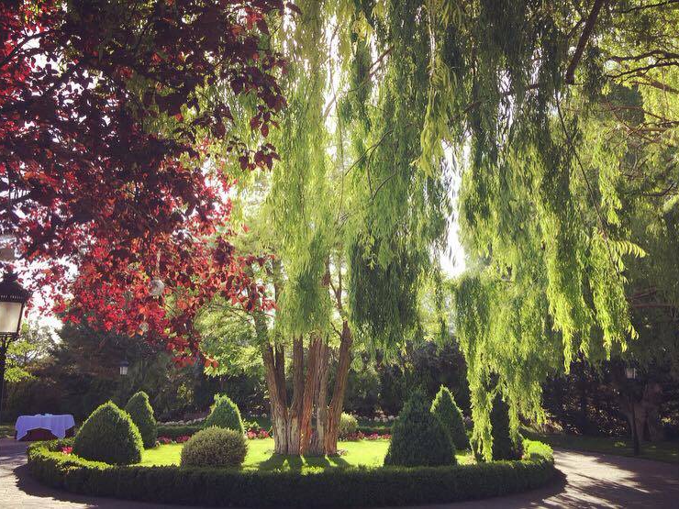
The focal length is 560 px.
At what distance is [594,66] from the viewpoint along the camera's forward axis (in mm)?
5473

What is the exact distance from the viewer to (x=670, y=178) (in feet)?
28.4

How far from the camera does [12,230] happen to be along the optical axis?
563 cm

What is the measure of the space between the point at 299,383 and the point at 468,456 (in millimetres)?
5741

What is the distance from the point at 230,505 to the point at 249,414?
1922cm

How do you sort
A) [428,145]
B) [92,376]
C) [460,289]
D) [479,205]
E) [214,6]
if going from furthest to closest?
[92,376] → [460,289] → [479,205] → [214,6] → [428,145]

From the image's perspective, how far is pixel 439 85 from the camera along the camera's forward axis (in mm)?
4742

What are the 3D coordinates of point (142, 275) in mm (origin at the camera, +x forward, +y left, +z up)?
(7102, 2507, -269)

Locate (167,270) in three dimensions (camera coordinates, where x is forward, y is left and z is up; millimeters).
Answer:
(6387, 1971, -179)

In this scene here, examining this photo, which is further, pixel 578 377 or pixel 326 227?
pixel 578 377

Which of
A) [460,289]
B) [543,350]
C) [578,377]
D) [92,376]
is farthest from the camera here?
[92,376]

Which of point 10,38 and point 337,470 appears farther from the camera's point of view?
point 337,470

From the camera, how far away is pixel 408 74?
197 inches

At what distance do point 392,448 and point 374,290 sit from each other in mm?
7549

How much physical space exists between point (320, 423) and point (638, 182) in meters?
11.3

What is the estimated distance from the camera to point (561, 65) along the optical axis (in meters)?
5.00

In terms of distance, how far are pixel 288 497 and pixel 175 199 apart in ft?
22.3

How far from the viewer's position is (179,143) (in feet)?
17.2

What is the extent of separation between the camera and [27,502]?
34.3ft

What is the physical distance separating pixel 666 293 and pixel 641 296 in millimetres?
2613

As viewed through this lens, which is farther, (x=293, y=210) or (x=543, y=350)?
(x=543, y=350)

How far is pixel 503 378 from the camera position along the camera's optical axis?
31.3ft

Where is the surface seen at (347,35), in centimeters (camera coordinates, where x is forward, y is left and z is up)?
(532, -7, 209)
